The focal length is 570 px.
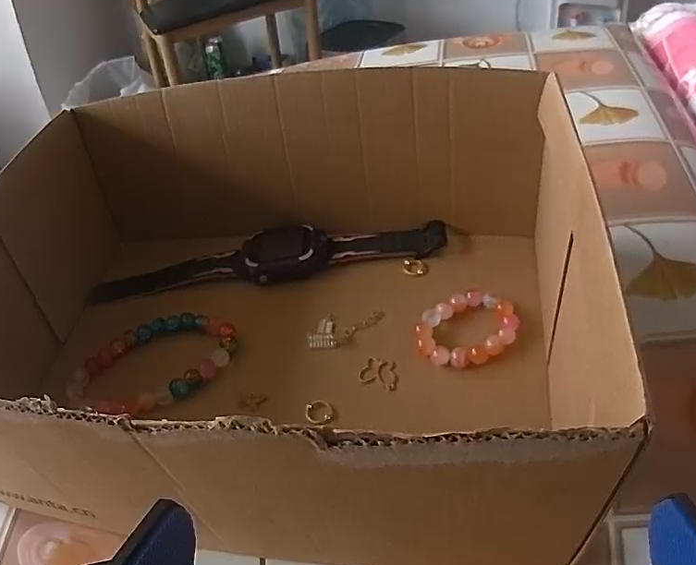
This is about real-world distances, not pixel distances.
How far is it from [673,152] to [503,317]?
201mm

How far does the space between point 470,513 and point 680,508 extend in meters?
0.07

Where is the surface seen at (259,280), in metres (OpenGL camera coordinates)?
(-0.051, 0.002, -0.326)

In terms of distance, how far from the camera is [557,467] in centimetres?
12.1

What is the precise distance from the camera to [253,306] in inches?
12.52

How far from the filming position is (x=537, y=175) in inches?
11.69

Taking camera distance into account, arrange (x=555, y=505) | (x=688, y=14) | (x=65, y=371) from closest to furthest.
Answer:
(x=555, y=505) < (x=65, y=371) < (x=688, y=14)

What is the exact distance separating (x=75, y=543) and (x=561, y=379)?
0.23 m

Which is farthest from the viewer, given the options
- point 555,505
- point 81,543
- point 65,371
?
point 65,371

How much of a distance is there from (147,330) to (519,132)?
9.05 inches

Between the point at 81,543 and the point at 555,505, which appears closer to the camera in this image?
the point at 555,505

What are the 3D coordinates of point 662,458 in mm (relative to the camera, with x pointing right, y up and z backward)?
(127, -70, -198)

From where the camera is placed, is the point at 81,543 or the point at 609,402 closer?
the point at 609,402

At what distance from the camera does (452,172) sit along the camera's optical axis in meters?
0.31

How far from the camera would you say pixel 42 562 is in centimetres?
21.6

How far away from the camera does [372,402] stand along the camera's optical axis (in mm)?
258

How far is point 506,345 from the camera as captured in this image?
0.26 metres

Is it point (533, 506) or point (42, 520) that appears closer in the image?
point (533, 506)

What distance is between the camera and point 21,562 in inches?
8.54

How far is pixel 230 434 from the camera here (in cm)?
13.2

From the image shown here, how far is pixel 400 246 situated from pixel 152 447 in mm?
208

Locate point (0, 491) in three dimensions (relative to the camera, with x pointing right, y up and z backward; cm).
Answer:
(-16.9, -9.2, -22.1)

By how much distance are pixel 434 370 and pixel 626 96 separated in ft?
1.03
